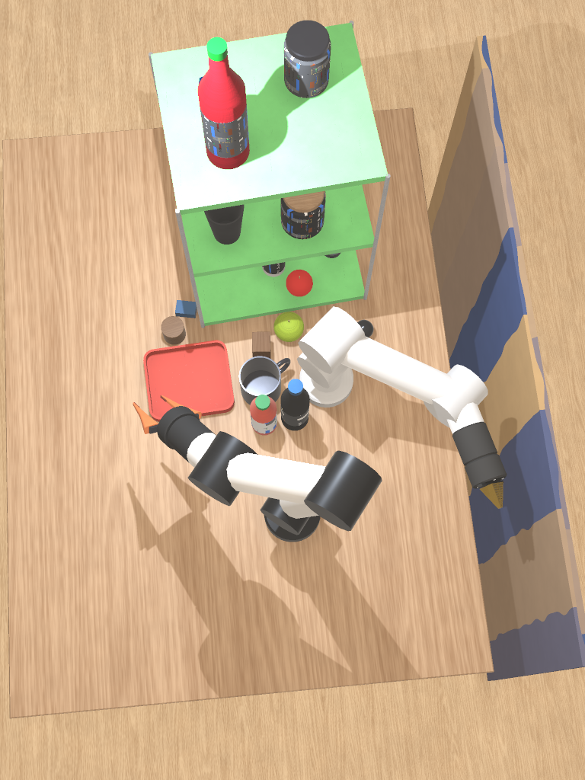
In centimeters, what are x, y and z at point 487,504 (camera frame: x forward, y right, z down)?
(259.4, 48.3, 28.4)

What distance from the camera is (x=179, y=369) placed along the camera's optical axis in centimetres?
230.6

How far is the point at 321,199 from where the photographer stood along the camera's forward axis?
1.968 meters

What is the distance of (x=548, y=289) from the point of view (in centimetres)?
311.4

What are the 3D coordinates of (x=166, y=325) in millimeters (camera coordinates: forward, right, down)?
(2289, -276, -141)

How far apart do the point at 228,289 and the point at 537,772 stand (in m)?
1.493

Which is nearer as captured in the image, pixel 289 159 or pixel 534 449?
pixel 289 159

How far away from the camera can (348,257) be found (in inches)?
93.36

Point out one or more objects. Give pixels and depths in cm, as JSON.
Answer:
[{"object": "bottle", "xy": [295, 406], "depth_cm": 211.7}]

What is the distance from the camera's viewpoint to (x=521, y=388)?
2154 mm

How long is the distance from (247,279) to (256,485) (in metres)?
0.711

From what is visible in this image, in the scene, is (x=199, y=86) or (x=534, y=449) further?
(x=534, y=449)

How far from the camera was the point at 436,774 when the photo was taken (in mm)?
2714

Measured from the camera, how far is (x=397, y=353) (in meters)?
2.056

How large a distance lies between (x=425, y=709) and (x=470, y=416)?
104.6 cm

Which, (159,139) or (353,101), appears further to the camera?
(159,139)

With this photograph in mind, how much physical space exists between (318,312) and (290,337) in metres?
0.108

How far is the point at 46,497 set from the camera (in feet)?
7.296
